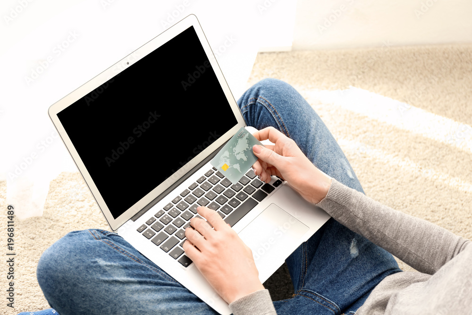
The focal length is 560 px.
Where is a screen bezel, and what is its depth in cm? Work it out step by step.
Location: (114, 73)
Opposite edges: (93, 196), (201, 28)
Apparent span = √((201 - 93)² + (196 - 28)²) = 200 px
Real span ≈ 31.8 cm
Distance = focal length × real span / apparent span = 560 × 31.8 / 200 = 89.0 cm
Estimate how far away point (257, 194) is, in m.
0.965
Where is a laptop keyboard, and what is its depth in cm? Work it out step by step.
Location: (207, 197)
Opposite edges: (145, 237), (280, 180)
Apparent span = √((280 - 145)² + (237 - 180)²) = 147 px
Real span ≈ 24.6 cm
Distance = focal length × real span / apparent span = 560 × 24.6 / 147 = 93.7 cm
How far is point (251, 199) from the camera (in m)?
0.959
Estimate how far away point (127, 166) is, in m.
0.903
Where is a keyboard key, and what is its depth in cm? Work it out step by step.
Location: (240, 211)
Opposite edges: (227, 223), (255, 200)
Apparent span = √((255 - 227)² + (223 - 200)²) = 36 px
Real span ≈ 6.0 cm
Distance = focal length × real span / apparent span = 560 × 6.0 / 36 = 93.3 cm
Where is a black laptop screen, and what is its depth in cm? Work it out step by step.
Location: (148, 121)
Opposite edges: (90, 175), (209, 63)
Apparent span = √((209 - 90)² + (175 - 63)²) = 163 px
Real span ≈ 26.5 cm
Distance = focal length × real span / apparent span = 560 × 26.5 / 163 = 91.0 cm
